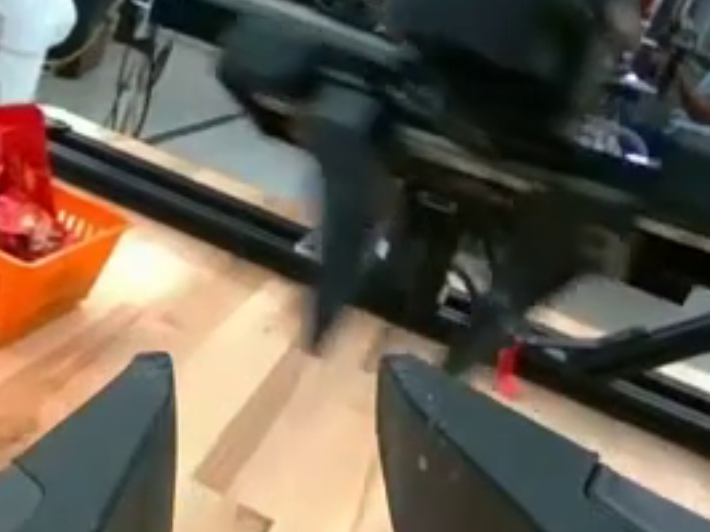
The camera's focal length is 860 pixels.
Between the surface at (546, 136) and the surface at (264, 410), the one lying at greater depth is the surface at (264, 410).
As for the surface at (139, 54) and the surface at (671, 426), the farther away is the surface at (139, 54).
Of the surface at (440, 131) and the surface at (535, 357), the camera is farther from the surface at (535, 357).
